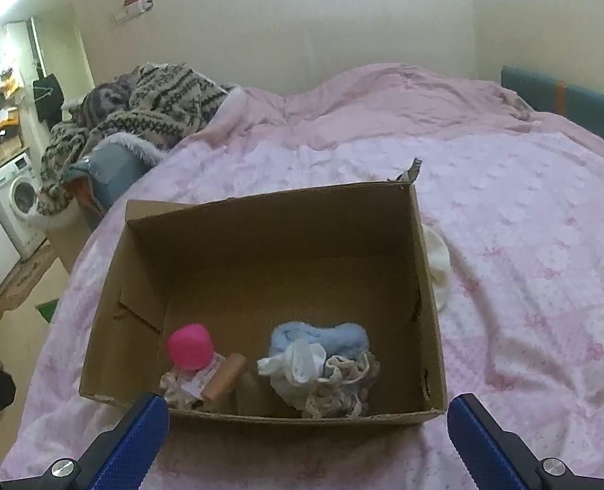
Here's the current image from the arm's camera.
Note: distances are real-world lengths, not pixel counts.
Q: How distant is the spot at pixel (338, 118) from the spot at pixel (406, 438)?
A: 1192 millimeters
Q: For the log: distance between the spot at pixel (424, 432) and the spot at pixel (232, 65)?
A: 1753 millimeters
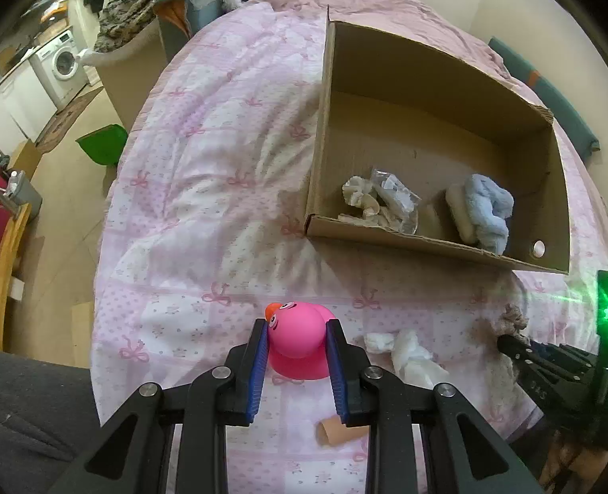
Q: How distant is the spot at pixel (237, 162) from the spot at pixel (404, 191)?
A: 176 millimeters
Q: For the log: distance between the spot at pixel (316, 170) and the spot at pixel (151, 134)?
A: 233 millimeters
